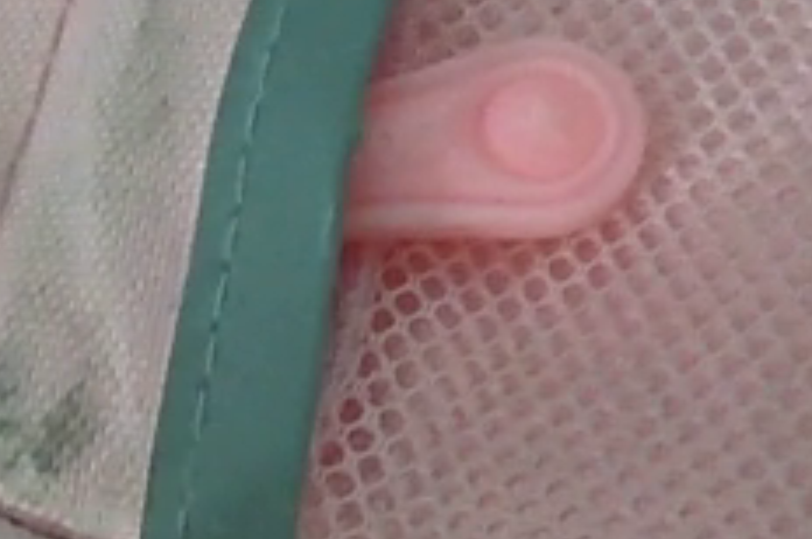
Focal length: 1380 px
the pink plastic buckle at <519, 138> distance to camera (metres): 0.084
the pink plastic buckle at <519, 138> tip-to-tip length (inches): 0.7
